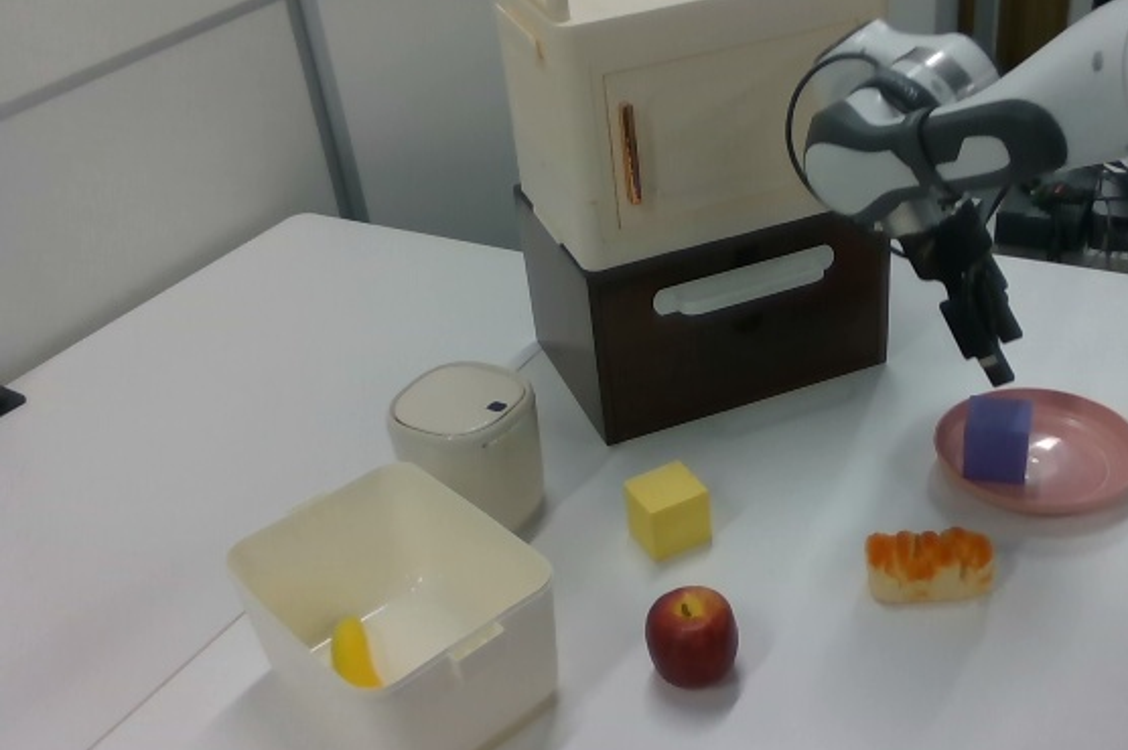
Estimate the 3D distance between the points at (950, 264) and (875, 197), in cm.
18.1
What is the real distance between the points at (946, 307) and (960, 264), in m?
0.04
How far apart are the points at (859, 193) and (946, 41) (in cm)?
15.3
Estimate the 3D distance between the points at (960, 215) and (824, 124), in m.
0.20
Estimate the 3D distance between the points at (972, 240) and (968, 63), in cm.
18.3
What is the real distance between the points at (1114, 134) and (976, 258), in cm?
31.9
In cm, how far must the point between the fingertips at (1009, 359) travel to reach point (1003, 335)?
4.4
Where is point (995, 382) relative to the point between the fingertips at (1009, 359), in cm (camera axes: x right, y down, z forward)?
-2.7, 2.1, -4.6
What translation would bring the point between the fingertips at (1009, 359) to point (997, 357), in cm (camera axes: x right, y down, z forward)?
-2.7, -0.2, -5.5
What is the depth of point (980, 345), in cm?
111.4
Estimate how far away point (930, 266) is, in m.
1.13
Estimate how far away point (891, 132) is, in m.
0.92
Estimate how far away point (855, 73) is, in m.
1.06
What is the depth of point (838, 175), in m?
0.98
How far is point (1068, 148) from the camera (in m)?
0.83
